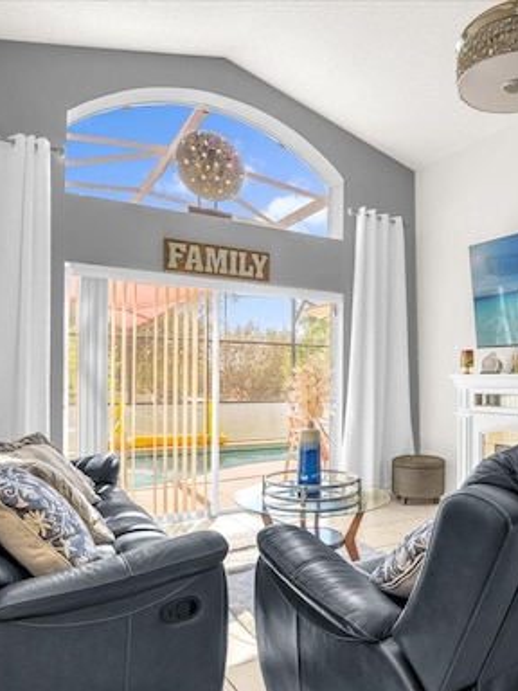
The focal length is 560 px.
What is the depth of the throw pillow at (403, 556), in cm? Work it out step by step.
Edges: (435, 518), (385, 593)
True span: about 23.4 cm
Apparent span = sqrt((435 - 385)^2 + (593 - 518)^2) = 90 px
Depth = focal length * true span / apparent span = 560 * 23.4 / 90 = 145.6 cm
